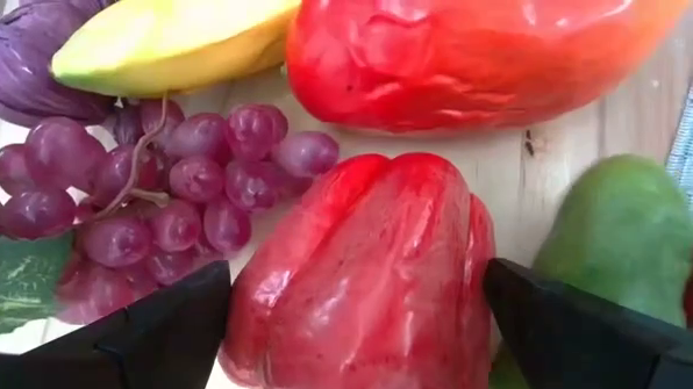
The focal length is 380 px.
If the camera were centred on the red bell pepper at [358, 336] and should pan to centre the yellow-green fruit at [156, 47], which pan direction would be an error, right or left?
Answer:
right
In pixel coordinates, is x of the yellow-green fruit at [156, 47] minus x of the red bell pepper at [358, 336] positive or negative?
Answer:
negative
